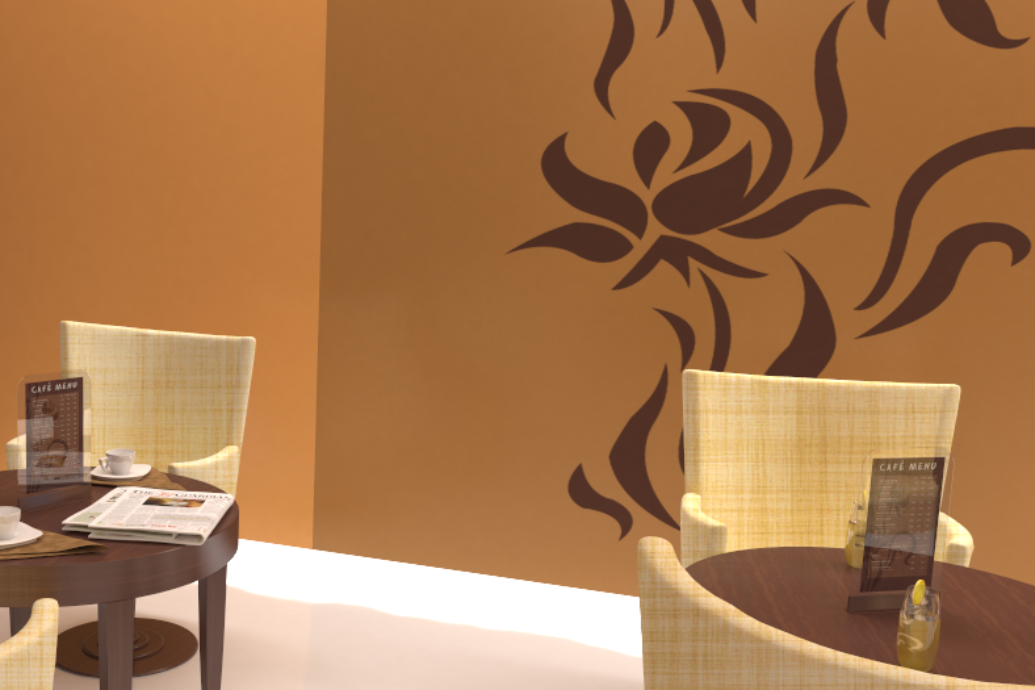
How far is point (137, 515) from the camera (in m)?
2.798
